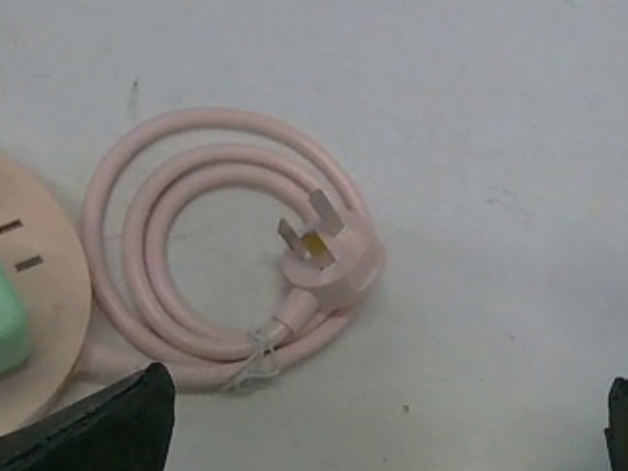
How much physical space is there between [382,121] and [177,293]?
125mm

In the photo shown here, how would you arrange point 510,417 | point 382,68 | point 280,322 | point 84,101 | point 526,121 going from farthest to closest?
point 526,121, point 382,68, point 510,417, point 84,101, point 280,322

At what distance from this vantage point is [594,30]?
0.416 meters

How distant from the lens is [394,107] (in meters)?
0.349

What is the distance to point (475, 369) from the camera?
1.057 feet

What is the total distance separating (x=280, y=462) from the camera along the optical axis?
0.280m

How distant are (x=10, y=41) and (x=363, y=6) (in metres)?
0.151

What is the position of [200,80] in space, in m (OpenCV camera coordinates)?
(-0.044, -0.061, 0.318)

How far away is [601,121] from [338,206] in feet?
0.568

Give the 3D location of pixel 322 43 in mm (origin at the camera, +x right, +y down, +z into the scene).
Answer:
(5, -84, 345)

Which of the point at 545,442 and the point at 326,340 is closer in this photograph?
the point at 326,340

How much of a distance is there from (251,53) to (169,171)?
0.069 m

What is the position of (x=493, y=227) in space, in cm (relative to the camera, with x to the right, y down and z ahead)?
(8.4, -0.4, 34.9)

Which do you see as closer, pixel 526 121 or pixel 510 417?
pixel 510 417

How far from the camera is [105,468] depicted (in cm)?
12.2

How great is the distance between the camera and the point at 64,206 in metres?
0.282

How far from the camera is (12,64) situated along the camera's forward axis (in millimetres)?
292

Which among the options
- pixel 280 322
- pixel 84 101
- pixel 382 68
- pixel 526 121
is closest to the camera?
pixel 280 322

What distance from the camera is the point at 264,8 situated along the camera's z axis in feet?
1.113

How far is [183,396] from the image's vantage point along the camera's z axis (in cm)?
27.6

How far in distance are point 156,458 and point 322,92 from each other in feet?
0.727

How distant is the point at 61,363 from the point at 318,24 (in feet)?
0.619

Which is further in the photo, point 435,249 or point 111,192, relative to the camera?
point 435,249
